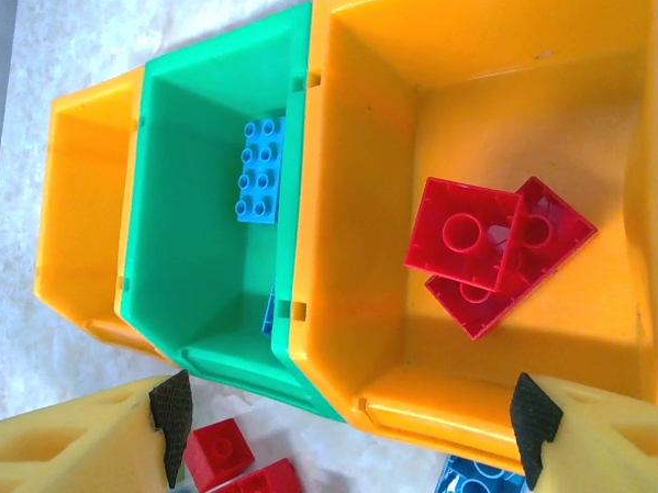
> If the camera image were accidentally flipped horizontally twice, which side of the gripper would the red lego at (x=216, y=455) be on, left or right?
left
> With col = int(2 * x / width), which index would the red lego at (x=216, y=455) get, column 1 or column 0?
column 0
